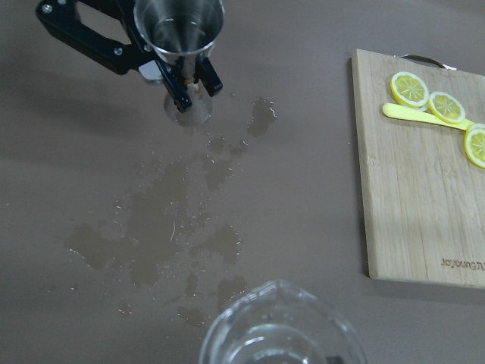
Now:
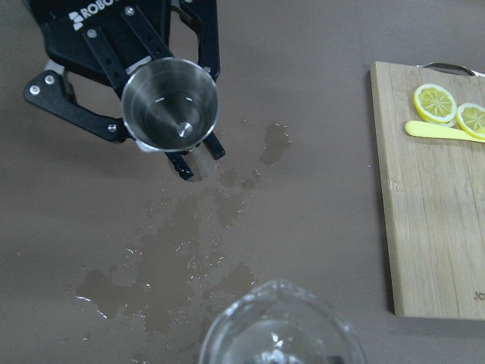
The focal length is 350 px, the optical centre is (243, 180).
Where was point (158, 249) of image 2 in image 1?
[147, 208]
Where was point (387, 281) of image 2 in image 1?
[363, 247]
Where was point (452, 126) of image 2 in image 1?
[424, 110]
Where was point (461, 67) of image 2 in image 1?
[433, 60]
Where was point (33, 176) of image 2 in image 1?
[24, 132]
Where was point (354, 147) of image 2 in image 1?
[335, 125]
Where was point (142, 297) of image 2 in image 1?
[130, 251]
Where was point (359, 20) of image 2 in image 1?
[343, 11]
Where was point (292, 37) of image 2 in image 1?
[281, 22]
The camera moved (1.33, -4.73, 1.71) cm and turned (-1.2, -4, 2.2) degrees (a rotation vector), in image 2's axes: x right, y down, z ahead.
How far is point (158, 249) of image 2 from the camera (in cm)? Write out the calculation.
In image 1: (147, 208)
Lens distortion: small
Corrected for the turn = (147, 208) rotated by (1.2, 4, -2.2) degrees = (174, 203)
Parallax in y = 203 - 249 = -46 px
Pixels from centre = 203 - 180 = 23 px
Depth = (focal length * move down - pixels from centre * move ahead) / parallax = (350 * (-4.73) - 23 * 1.71) / (-46) = (-1655.5 - 39.33) / (-46) = -1694.83 / (-46) = 36.8 cm
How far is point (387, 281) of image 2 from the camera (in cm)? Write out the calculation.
In image 1: (363, 247)
Lens distortion: small
Corrected for the turn = (363, 247) rotated by (1.2, 4, -2.2) degrees = (393, 236)
Parallax in y = 236 - 281 = -45 px
Pixels from centre = 236 - 180 = 56 px
Depth = (focal length * move down - pixels from centre * move ahead) / parallax = (350 * (-4.73) - 56 * 1.71) / (-45) = (-1655.5 - 95.76) / (-45) = -1751.26 / (-45) = 38.9 cm
